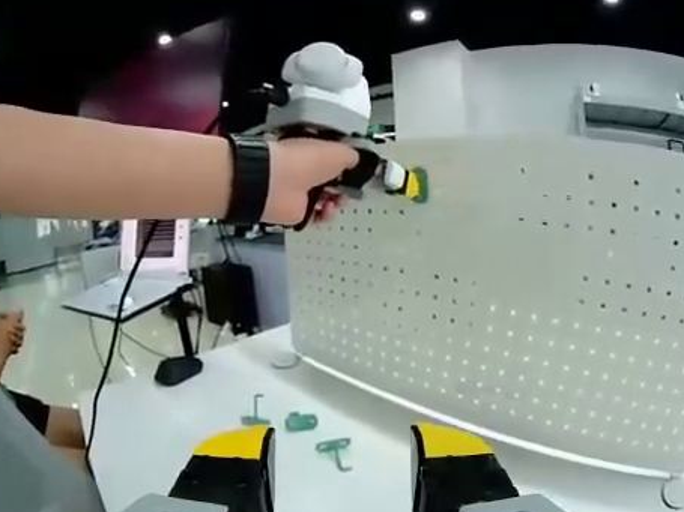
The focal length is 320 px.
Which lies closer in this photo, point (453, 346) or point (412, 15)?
point (453, 346)

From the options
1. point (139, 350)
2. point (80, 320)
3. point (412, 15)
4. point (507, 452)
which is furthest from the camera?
point (80, 320)

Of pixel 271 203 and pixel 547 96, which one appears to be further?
pixel 547 96

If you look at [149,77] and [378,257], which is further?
[149,77]

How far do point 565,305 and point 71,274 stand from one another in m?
5.820

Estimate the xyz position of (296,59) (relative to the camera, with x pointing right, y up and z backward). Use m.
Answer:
(-0.034, 0.151, -0.207)

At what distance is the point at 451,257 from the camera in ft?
1.184

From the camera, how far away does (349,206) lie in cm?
45.8

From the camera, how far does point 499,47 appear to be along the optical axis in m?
2.151

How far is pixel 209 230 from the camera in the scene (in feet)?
14.112

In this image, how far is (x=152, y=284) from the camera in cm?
74.1

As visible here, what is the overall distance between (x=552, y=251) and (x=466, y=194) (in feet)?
0.379

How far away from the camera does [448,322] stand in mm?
375

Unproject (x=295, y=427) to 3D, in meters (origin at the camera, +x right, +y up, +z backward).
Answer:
(-0.063, -0.229, -0.379)

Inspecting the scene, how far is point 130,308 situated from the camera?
580mm

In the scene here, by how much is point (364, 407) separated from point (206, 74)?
0.738 m

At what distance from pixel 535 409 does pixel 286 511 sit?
30.9 cm

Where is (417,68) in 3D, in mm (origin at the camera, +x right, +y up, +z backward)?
(678, 1739, -2500)

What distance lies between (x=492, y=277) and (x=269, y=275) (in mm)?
2300

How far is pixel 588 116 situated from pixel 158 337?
154.45 inches

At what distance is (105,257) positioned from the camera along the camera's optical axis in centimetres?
325.9

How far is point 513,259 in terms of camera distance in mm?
310

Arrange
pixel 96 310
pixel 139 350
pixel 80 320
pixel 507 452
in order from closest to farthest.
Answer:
pixel 507 452 → pixel 96 310 → pixel 139 350 → pixel 80 320
